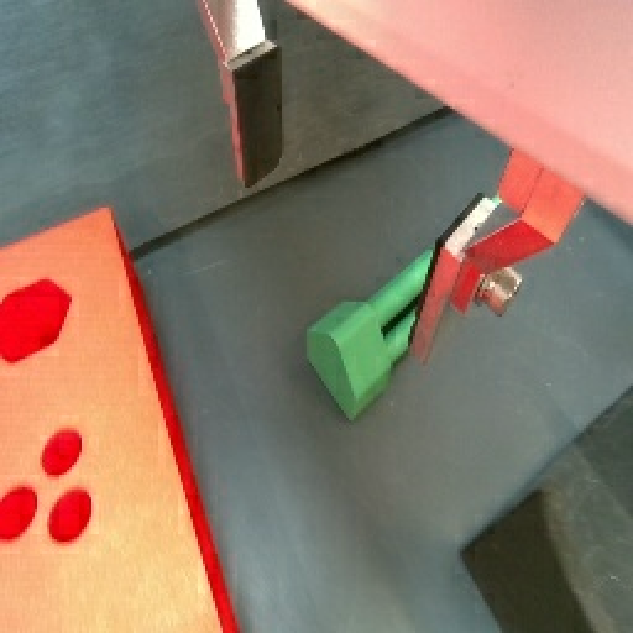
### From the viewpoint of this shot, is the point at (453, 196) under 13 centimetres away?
No

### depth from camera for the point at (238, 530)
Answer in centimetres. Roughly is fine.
About 18 centimetres.

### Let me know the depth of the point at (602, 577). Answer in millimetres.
It's 171 millimetres away.

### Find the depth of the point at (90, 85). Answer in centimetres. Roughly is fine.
Around 23 centimetres.

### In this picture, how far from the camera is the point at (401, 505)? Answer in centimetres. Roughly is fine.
The depth is 19 centimetres.

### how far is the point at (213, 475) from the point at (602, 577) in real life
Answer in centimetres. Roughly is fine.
18 centimetres or so.

